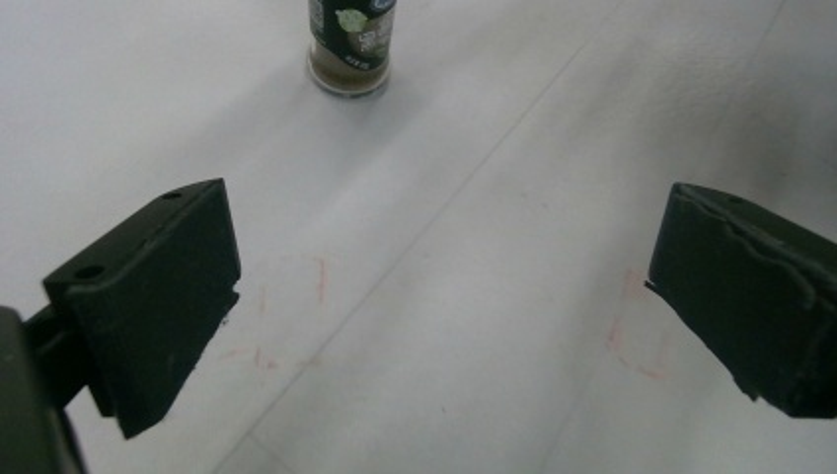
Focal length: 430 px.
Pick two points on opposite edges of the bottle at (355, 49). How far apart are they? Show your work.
True span ≈ 3.5 cm
Edges: (310, 49), (387, 49)
Span in the image = 387 − 310 = 77 px
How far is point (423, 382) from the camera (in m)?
0.163
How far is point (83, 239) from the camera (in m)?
0.163
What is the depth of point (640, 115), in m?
0.243
